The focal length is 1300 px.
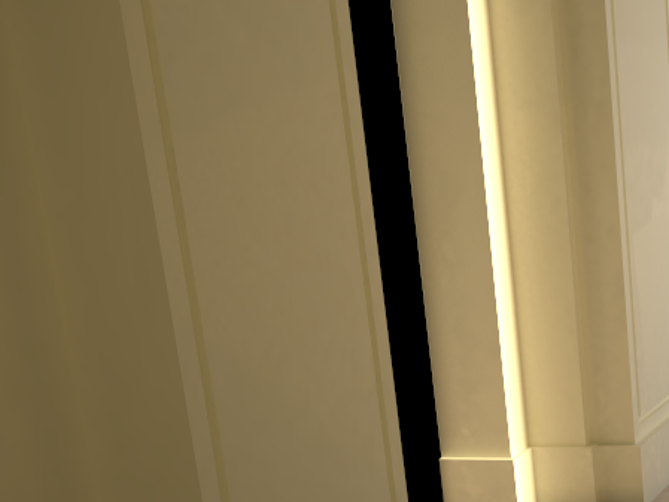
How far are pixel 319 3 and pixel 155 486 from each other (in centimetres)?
195

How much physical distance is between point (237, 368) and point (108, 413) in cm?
46

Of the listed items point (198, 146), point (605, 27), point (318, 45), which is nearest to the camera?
point (198, 146)

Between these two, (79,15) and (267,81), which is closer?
(79,15)

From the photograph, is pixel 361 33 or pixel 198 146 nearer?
pixel 198 146

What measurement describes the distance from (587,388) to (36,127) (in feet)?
16.0

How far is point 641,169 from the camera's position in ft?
28.0

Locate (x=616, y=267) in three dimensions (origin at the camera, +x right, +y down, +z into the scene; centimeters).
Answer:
(176, 10, 817)

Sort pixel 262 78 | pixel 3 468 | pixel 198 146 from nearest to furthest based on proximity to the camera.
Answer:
pixel 3 468
pixel 198 146
pixel 262 78

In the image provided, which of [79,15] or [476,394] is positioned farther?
[476,394]

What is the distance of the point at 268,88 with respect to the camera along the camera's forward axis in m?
4.85

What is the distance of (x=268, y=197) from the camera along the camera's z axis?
4.80m

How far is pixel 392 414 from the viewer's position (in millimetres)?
5475

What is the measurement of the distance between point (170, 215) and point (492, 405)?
4.39 metres

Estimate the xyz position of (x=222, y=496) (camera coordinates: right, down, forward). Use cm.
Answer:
(-39, 84, 446)

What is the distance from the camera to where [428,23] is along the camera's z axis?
26.8ft

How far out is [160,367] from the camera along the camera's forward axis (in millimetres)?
4317

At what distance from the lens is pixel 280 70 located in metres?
4.93

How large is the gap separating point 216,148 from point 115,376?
0.83m

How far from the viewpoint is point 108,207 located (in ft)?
14.2

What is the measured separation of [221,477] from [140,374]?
1.46 ft

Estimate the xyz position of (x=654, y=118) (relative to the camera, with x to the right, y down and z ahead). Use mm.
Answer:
(2121, -867, 8816)

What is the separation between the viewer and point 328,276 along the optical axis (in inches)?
201
